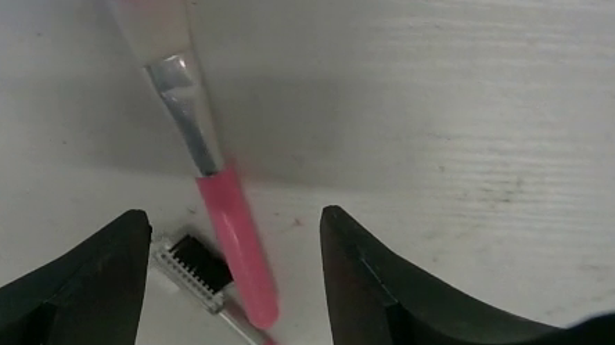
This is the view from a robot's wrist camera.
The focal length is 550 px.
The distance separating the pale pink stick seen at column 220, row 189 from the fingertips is 1.3 centimeters.
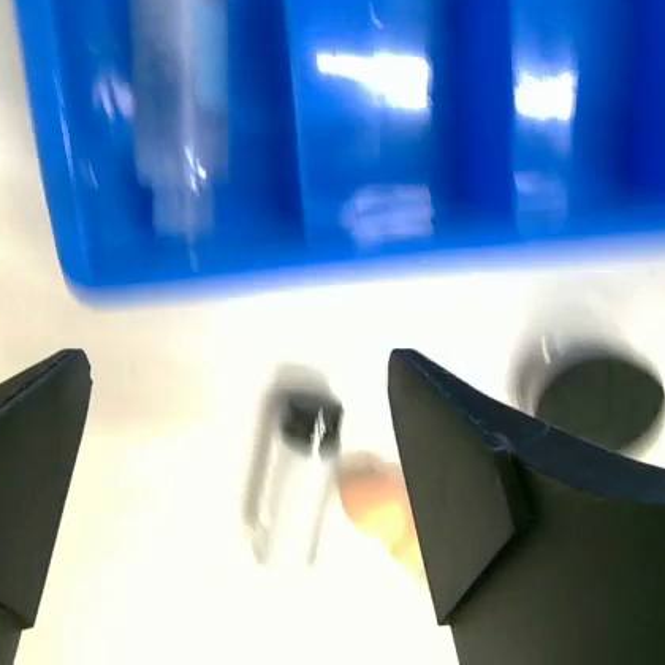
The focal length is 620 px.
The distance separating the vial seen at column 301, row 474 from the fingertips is 17.2 centimeters.
